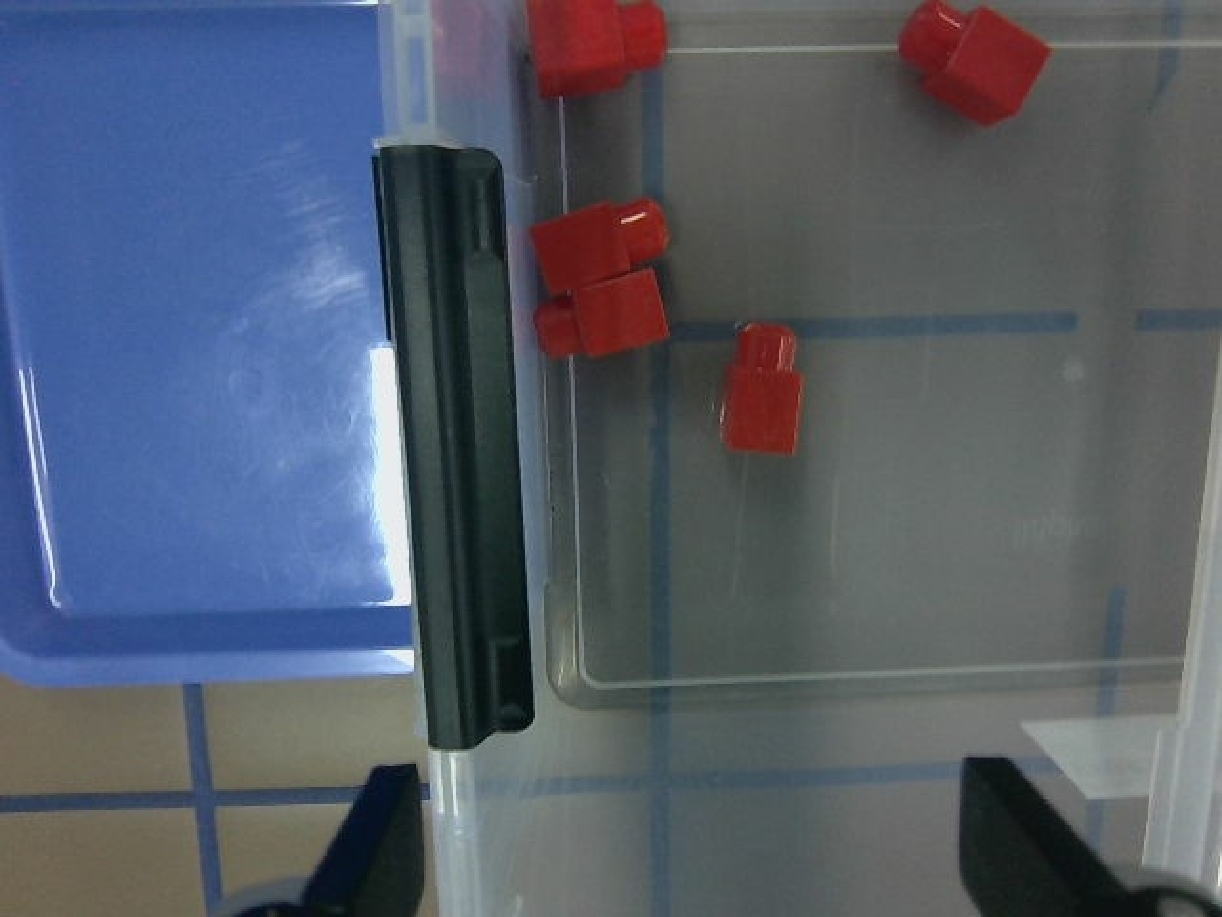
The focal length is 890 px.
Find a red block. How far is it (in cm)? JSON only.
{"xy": [760, 405], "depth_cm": 39.4}
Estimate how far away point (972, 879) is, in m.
0.140
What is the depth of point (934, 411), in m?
0.438
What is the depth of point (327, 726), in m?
0.458
